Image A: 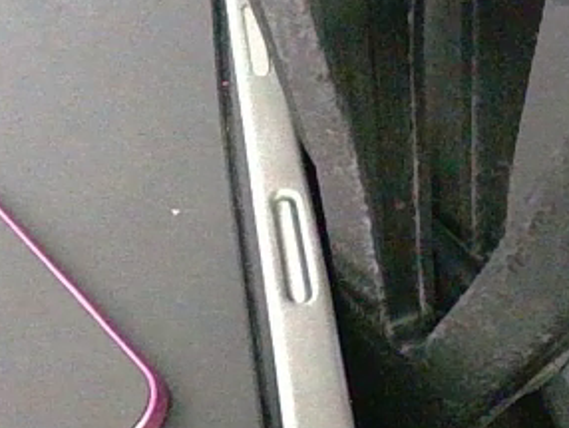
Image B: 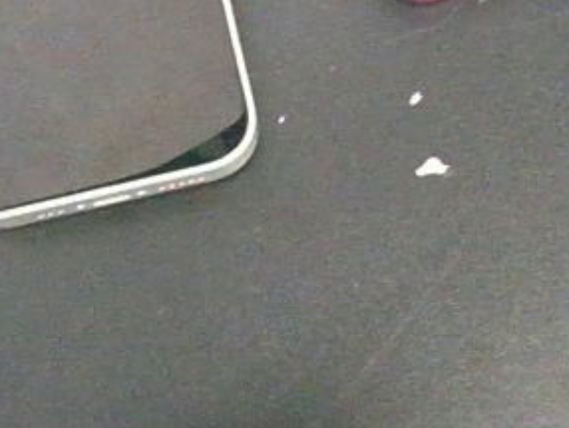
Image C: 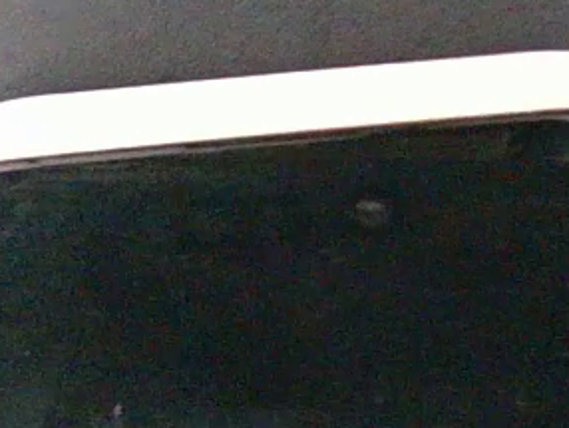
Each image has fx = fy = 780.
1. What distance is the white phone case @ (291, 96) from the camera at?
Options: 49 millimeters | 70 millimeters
70 millimeters
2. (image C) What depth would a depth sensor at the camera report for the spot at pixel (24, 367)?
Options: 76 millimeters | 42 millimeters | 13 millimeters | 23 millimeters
76 millimeters
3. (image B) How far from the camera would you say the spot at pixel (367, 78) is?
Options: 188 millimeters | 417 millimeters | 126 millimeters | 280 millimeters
188 millimeters
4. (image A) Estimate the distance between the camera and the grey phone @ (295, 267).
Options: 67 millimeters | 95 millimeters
95 millimeters
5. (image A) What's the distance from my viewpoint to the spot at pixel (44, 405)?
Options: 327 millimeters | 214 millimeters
214 millimeters
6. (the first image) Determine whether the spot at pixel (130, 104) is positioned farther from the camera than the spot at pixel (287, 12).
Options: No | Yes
Yes
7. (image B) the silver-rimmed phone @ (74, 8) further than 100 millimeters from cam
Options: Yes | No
Yes
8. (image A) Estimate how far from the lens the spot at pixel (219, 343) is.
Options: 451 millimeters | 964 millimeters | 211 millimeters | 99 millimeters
211 millimeters
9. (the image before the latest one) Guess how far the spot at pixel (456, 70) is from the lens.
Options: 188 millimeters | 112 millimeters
188 millimeters
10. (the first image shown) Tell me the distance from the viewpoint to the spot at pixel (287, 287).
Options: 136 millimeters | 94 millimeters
94 millimeters
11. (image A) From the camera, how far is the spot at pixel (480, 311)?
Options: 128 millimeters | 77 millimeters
77 millimeters
